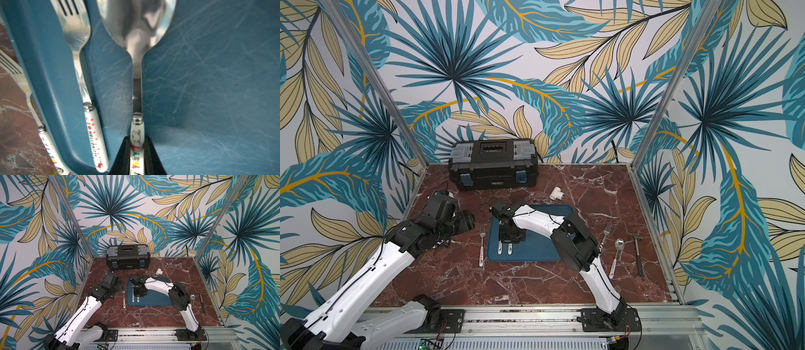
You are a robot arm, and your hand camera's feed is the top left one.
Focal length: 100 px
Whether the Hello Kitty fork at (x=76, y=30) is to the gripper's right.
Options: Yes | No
No
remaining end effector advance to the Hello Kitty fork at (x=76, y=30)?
1.1 cm
